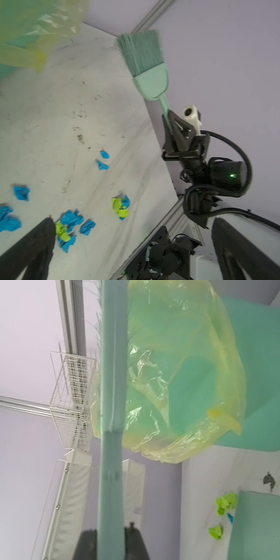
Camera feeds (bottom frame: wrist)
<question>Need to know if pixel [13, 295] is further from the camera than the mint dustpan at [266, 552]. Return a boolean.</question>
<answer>True</answer>
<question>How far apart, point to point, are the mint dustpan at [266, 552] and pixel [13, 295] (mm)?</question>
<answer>637 mm.</answer>
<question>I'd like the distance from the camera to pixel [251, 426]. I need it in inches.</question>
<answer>14.7 in.</answer>
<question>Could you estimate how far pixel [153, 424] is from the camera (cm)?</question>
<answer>35.5 cm.</answer>
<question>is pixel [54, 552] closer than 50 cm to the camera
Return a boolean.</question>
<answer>False</answer>
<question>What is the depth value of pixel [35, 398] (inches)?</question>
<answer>38.1 in.</answer>
